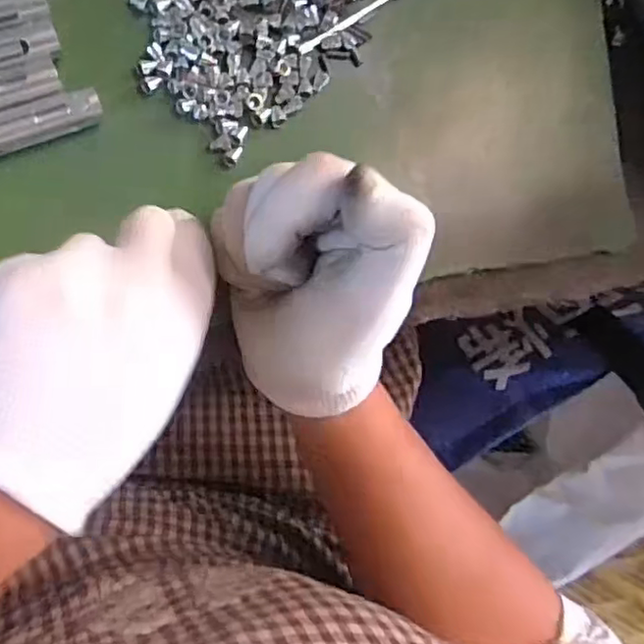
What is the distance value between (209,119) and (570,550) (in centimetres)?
47.0

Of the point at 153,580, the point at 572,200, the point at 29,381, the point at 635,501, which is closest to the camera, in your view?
the point at 29,381

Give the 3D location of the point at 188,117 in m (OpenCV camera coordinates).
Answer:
(-0.066, -0.101, 0.290)

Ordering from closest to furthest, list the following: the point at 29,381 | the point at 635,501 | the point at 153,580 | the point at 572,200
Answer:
the point at 29,381 < the point at 153,580 < the point at 572,200 < the point at 635,501

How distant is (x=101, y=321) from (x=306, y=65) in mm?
177

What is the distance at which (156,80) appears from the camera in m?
0.28

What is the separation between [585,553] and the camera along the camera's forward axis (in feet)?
1.86

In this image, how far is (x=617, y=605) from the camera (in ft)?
2.01

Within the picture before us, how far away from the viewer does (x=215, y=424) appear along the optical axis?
0.41 metres

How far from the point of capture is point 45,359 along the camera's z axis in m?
0.19

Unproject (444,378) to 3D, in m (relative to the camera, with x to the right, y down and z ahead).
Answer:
(0.114, 0.050, 0.655)

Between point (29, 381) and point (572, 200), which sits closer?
point (29, 381)

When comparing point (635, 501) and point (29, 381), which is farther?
point (635, 501)

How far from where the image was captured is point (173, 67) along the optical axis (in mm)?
284

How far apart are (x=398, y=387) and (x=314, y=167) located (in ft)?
0.88

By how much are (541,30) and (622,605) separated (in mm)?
494

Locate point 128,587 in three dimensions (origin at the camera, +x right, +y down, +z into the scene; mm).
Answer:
(-90, 117, 288)

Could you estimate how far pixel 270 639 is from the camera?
0.23m

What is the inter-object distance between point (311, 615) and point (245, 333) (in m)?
0.11

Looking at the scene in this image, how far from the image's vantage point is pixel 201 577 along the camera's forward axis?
0.29 metres

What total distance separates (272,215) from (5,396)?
10.8 centimetres

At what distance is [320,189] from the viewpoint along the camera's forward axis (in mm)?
217
